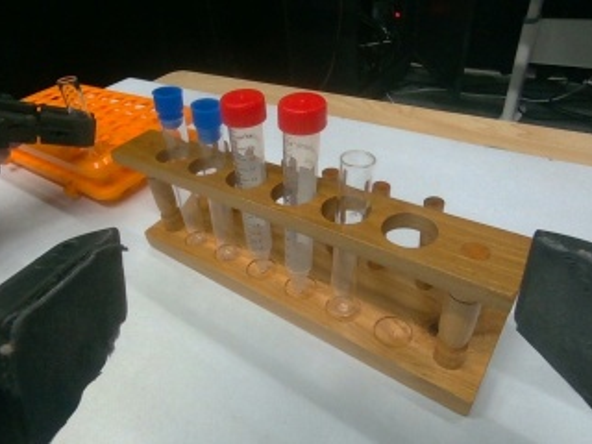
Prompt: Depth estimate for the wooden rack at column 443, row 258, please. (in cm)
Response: Somewhere near 15.5 centimetres.

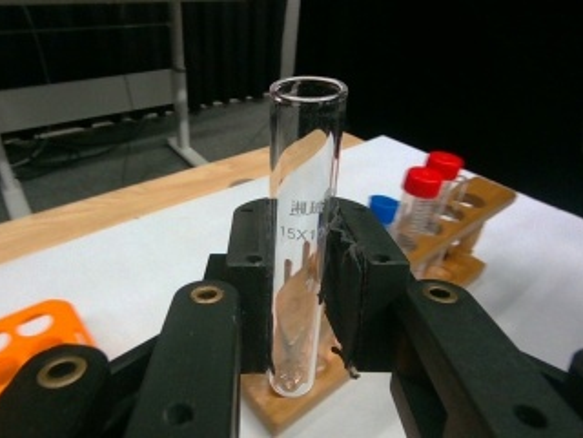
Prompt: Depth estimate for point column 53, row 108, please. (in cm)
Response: Somewhere near 146.2 centimetres.

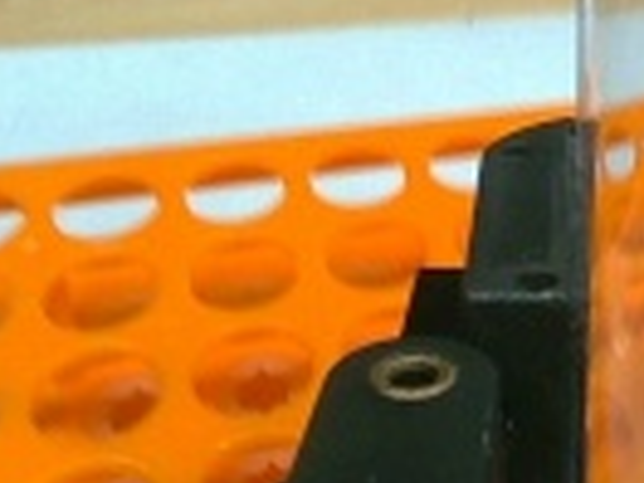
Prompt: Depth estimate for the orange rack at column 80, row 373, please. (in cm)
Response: Somewhere near 17.5 centimetres.

